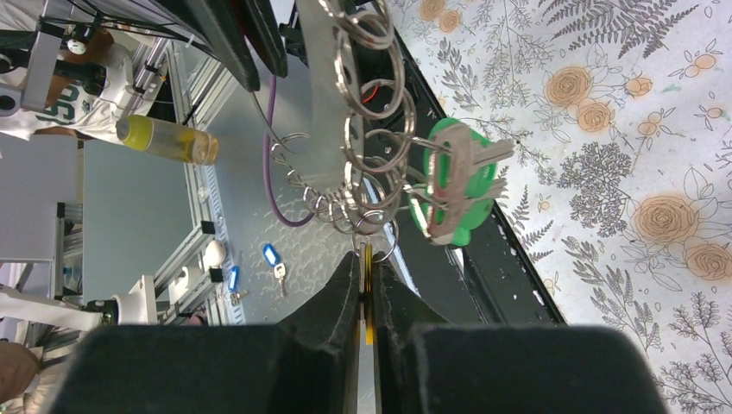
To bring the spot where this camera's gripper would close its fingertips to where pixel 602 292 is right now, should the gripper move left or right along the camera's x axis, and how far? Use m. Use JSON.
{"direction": "right", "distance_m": 0.199}

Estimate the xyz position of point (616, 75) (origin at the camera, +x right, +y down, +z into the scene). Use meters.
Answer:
(0.221, -0.121, 0.330)

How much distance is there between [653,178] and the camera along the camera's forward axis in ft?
0.995

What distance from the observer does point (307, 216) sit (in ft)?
1.831

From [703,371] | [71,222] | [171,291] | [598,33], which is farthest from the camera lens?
[71,222]

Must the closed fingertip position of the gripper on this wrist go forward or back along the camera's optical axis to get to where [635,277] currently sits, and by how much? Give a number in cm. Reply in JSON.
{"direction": "forward", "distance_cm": 15.3}

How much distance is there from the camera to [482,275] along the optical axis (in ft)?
1.264

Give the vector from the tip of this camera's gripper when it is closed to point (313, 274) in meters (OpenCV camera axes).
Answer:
(-0.081, 0.074, 0.396)

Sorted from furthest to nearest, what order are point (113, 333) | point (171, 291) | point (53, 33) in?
point (171, 291), point (53, 33), point (113, 333)

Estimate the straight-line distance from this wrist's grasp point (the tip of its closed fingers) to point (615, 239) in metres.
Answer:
0.268

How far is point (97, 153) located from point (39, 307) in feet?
5.307

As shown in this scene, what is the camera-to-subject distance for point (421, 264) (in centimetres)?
43.0

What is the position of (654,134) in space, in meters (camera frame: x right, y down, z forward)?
(0.237, -0.063, 0.306)

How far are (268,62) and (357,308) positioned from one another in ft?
0.302

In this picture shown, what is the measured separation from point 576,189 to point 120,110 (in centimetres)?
135.3

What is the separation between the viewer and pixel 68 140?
7.092ft

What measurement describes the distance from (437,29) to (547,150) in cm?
21.6

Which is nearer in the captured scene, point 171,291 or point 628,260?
point 628,260

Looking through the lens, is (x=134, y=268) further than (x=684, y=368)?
Yes

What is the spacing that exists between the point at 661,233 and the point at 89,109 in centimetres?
166.8

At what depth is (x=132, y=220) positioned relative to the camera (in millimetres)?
1935

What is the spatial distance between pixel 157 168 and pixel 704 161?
2.406 m

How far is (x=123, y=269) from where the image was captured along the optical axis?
5.873 ft

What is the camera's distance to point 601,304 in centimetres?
31.5

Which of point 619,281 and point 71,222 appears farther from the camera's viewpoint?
point 71,222

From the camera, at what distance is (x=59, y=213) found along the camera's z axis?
6.152ft

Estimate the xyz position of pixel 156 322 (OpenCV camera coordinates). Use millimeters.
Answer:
(-473, 246, 822)
